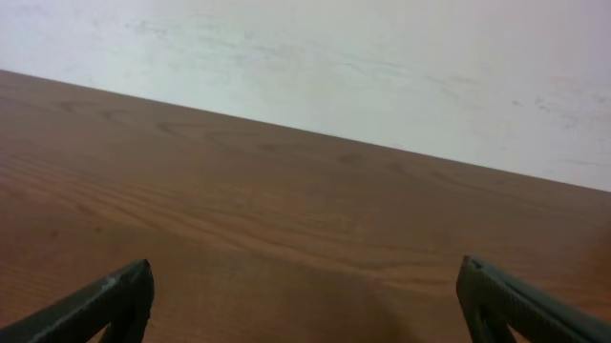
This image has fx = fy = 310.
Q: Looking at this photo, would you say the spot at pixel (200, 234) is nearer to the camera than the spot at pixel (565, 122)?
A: yes
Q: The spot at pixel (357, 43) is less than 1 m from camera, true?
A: yes
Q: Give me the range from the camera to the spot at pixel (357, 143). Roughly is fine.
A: Roughly 0.60 m from the viewpoint.
